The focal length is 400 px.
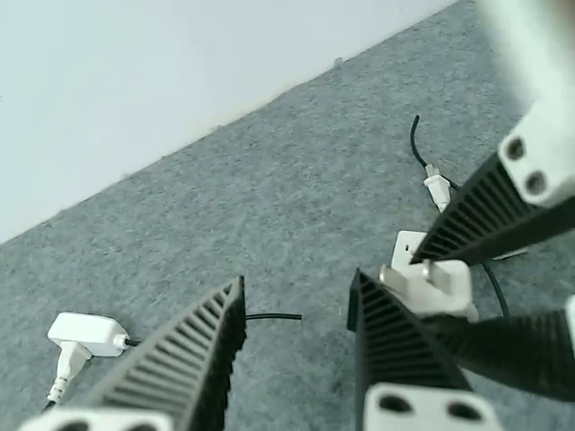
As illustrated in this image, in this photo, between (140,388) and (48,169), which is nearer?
(140,388)

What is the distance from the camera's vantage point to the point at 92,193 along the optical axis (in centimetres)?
45.5

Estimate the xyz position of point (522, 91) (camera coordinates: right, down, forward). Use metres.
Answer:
(0.257, -0.136, 0.441)

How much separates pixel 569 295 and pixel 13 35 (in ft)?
1.56

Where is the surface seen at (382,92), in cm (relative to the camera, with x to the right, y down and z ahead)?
(11.8, -15.2, 49.5)

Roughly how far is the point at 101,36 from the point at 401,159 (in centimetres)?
31.1

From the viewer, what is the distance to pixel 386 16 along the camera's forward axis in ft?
1.90

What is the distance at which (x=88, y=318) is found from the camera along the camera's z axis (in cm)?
29.9

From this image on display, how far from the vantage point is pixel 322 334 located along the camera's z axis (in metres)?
0.29

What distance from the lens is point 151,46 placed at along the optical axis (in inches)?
16.32

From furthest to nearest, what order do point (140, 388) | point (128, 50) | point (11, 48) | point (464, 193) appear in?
point (128, 50) → point (11, 48) → point (464, 193) → point (140, 388)

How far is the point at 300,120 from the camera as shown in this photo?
0.48m

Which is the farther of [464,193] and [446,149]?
[446,149]

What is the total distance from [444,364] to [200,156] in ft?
1.38

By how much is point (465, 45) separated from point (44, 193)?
1.764 ft

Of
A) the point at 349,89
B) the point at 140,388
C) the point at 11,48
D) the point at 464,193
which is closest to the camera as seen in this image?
the point at 140,388

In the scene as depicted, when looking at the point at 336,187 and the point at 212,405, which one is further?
the point at 336,187

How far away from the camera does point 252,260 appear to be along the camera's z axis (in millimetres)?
347

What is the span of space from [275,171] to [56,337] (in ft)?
0.81

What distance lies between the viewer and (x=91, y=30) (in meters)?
0.38

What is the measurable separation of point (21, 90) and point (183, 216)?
183 millimetres

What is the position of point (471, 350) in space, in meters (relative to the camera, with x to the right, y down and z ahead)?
(0.055, 0.040, 0.120)

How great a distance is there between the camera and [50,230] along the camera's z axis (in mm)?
425
